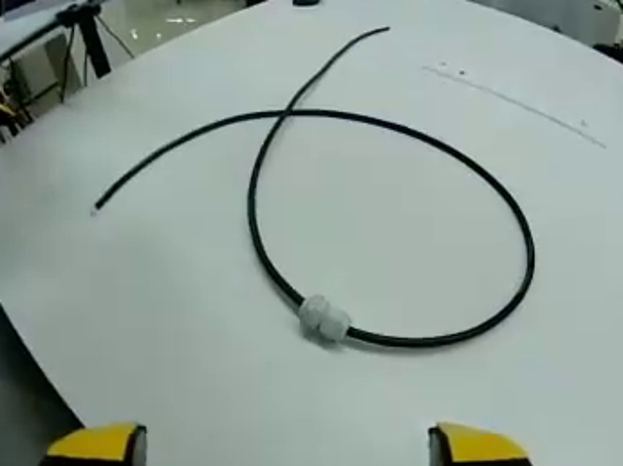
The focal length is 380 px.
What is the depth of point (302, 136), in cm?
37.4
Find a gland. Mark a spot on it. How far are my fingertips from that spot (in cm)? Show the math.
Where the fingertips would meet: pixel (304, 435), depth ≈ 12.5 cm
Gland: pixel (324, 316), depth ≈ 23.0 cm
Forward = object depth - fingertip depth = 23.0 - 12.5 = 10.5 cm
Right of the fingertips ≈ 1.5 cm
Down from the fingertips ≈ -2.8 cm
Straight-line distance = sqrt(forward^2 + right^2 + down^2) = sqrt(10.5^2 + 1.5^2 + (-2.8)^2) = 11.0 cm
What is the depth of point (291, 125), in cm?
38.7
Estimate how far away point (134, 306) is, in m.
0.26
